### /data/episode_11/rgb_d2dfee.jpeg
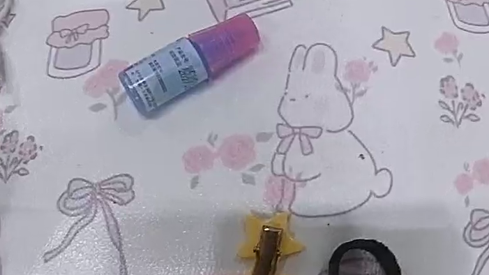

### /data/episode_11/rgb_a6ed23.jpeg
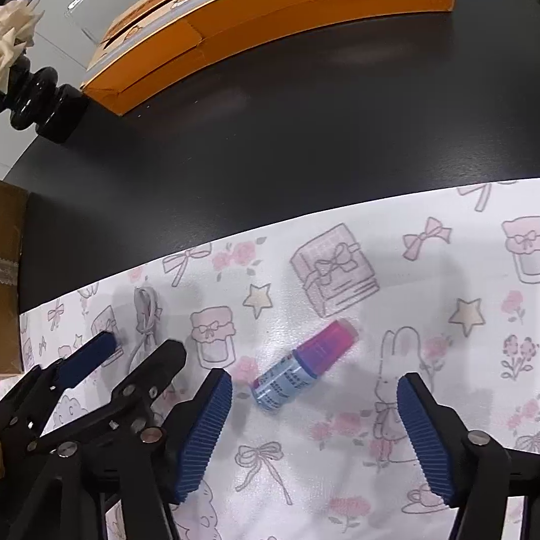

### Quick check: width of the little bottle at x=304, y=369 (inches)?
0.7

